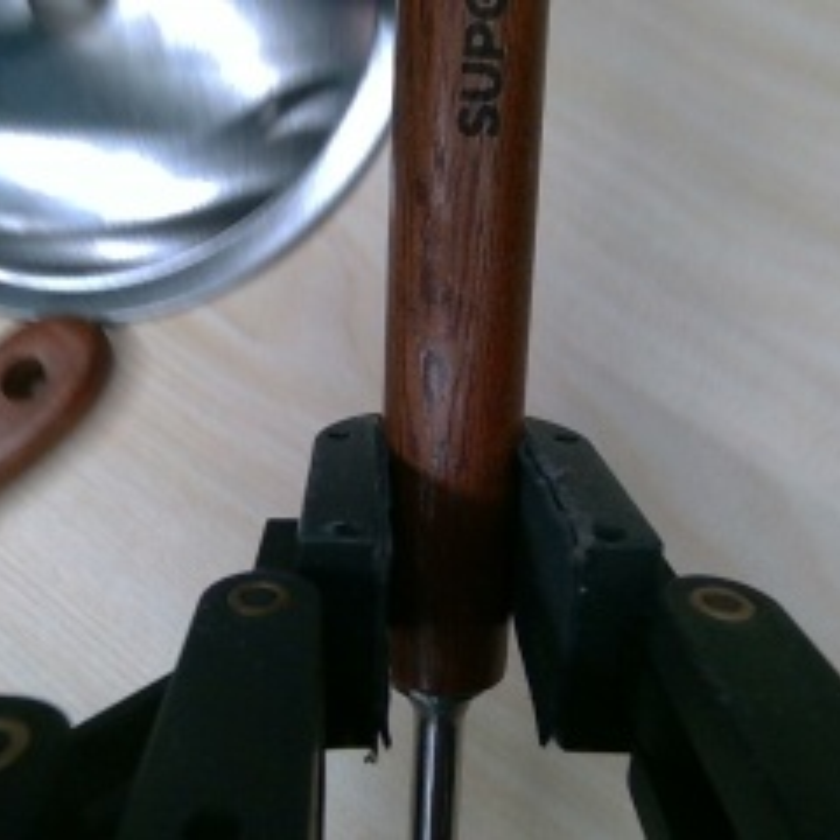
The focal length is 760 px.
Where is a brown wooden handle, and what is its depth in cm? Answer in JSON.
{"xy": [470, 43], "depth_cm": 7.9}
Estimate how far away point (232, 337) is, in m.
0.165
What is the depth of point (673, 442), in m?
0.153
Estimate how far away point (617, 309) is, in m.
0.157
